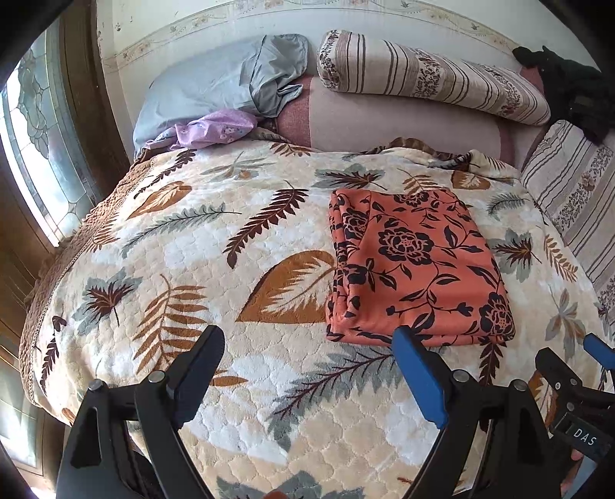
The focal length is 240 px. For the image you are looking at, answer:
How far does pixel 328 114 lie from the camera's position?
599 millimetres

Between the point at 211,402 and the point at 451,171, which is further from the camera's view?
the point at 451,171

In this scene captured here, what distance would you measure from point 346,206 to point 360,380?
0.747 feet

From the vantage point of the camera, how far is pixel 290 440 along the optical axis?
171mm

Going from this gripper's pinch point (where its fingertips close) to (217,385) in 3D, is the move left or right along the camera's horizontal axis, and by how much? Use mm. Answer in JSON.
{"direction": "left", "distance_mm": 90}

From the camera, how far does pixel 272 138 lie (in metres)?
0.605

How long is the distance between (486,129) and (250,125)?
0.826m

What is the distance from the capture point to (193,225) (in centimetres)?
37.3

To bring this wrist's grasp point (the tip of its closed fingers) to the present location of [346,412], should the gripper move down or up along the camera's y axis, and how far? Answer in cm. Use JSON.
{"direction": "down", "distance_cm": 10.8}

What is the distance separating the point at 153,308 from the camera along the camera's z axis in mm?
257

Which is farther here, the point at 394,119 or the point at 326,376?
the point at 394,119

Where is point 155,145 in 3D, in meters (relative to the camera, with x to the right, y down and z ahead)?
(-0.477, -0.372, 0.565)

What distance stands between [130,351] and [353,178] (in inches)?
19.94

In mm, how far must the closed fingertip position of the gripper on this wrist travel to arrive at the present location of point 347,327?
83

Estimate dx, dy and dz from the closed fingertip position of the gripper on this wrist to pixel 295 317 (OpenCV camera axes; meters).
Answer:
(-0.013, 0.027, 0.133)

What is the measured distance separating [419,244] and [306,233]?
171 mm

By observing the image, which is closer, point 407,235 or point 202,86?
point 407,235

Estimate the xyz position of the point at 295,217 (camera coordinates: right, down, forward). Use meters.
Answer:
(-0.019, -0.077, 0.390)

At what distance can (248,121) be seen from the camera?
0.553 metres

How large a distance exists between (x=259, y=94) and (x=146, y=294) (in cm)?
61.2

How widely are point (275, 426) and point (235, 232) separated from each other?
0.928ft

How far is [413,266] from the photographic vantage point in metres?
0.253

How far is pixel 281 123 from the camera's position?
1.982 feet

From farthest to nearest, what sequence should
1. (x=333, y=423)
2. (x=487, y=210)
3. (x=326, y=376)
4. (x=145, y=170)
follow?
(x=145, y=170) → (x=487, y=210) → (x=326, y=376) → (x=333, y=423)

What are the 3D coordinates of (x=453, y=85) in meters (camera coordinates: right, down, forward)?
(0.429, -0.517, 0.437)

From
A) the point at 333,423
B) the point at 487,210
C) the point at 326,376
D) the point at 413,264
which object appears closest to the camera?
the point at 333,423

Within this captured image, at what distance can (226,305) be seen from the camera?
0.879 ft
